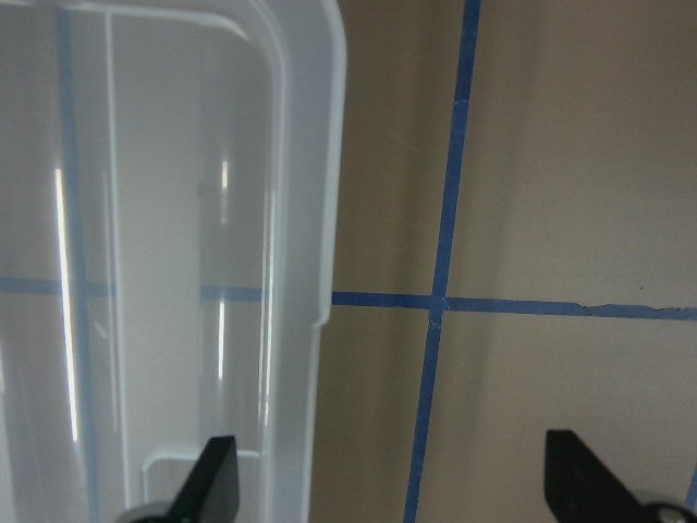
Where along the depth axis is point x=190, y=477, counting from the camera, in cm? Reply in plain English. Measured from the camera, point x=190, y=477 is 12.2cm away.
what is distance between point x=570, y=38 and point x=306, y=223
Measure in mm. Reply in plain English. As the crow flies, point x=570, y=38 to point x=306, y=223 is 204mm.
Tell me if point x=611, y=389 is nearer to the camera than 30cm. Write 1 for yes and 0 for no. 0
